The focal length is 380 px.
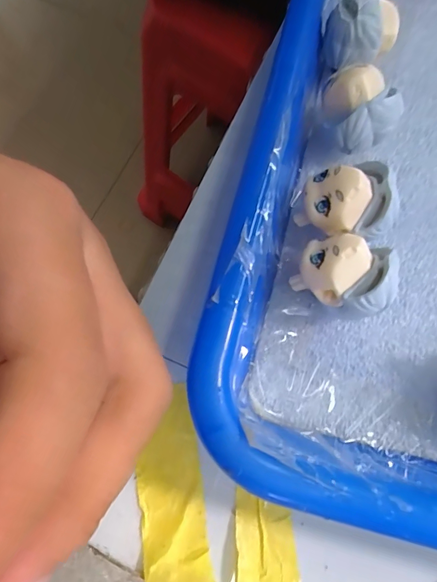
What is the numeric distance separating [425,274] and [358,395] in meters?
0.047

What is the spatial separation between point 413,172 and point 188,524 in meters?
0.139

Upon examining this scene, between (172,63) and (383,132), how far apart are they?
0.552m

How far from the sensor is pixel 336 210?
0.113 m

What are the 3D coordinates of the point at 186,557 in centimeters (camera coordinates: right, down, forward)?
(-1.0, 7.9, 10.7)

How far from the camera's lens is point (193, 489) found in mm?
113

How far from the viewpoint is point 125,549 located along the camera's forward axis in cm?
10.7

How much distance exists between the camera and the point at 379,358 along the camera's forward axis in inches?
4.75

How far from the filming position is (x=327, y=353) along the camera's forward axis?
12.0 centimetres

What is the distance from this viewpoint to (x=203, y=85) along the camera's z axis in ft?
1.919

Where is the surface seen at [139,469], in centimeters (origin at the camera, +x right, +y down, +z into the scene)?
(-2.5, 5.6, 11.4)

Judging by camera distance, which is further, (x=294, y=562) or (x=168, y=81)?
(x=168, y=81)

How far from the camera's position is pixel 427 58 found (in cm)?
14.9

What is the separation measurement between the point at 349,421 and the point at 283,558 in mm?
45

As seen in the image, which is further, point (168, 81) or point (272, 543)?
point (168, 81)

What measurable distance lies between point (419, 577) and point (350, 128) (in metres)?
0.138

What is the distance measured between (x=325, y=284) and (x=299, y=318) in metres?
0.017

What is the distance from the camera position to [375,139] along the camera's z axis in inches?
5.10

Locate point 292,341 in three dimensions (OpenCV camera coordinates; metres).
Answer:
(0.023, 0.016, 0.121)

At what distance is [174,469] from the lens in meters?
0.114
